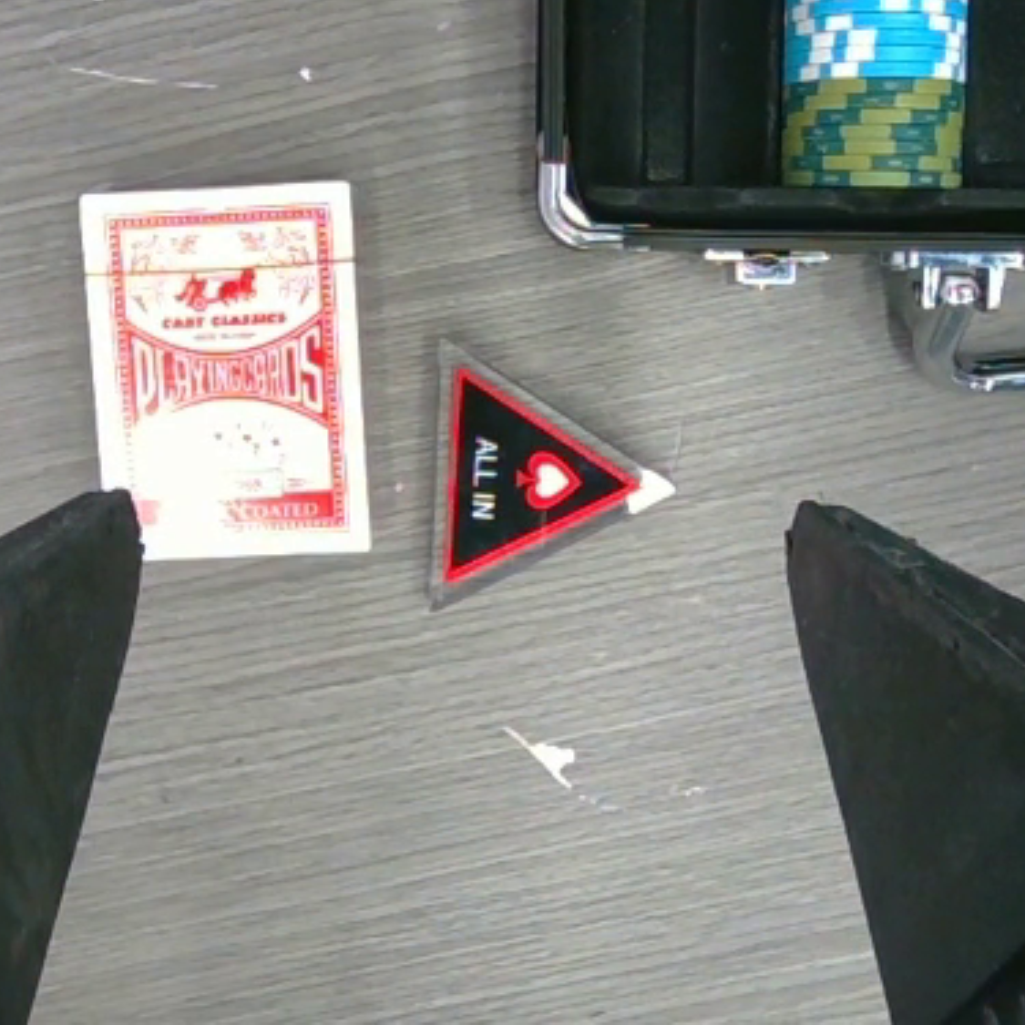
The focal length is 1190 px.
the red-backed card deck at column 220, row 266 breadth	6.5 centimeters
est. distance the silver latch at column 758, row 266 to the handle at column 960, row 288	4.8 centimeters
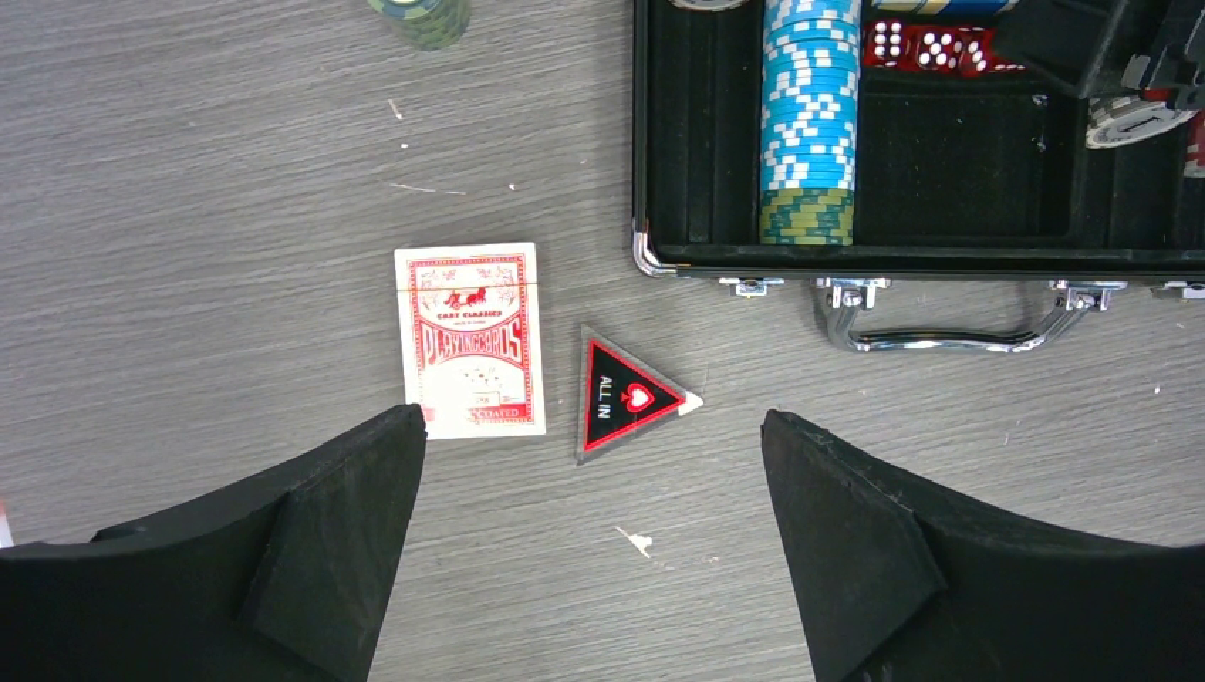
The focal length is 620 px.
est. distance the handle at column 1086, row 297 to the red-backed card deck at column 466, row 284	27.8 centimeters
